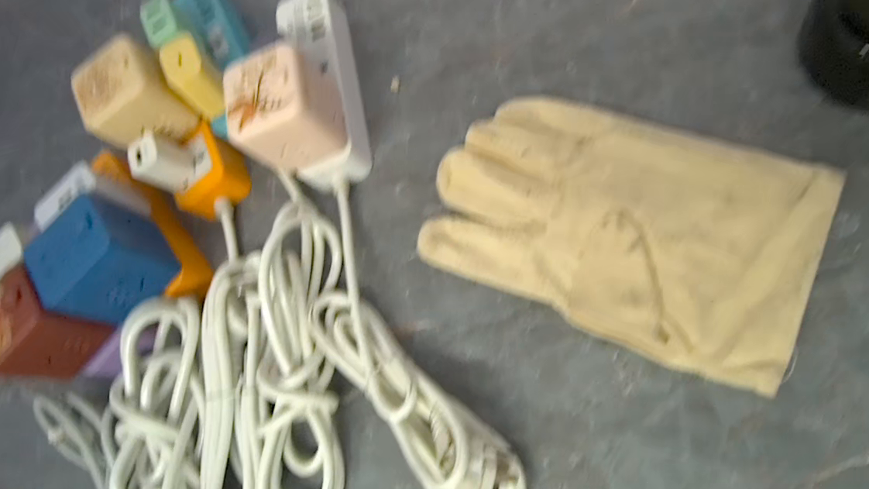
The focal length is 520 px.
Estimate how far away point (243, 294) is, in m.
0.386
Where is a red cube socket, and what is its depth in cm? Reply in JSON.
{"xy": [22, 342], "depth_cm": 34.1}
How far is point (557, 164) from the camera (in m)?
0.355
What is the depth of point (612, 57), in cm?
37.3
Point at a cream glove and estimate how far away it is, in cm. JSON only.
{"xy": [663, 232], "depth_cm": 32.7}
